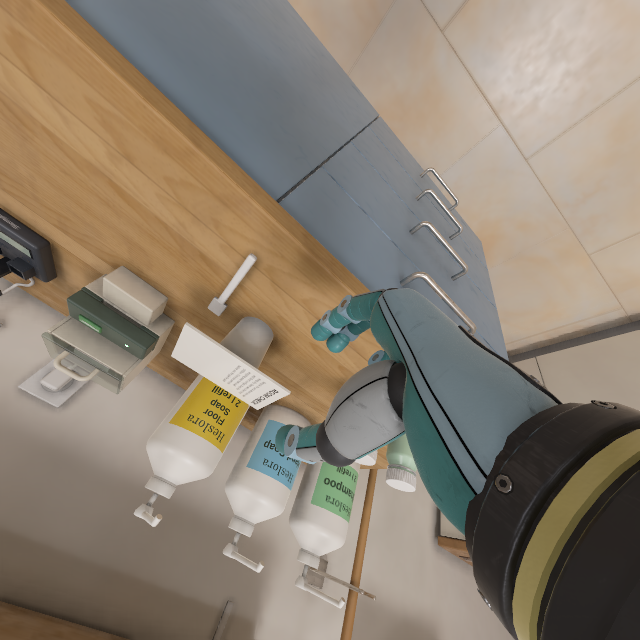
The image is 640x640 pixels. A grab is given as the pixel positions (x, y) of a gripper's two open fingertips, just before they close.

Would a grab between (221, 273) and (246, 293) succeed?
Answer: Yes

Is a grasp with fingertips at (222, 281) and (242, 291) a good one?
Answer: Yes

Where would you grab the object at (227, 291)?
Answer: [[221, 279], [240, 295]]

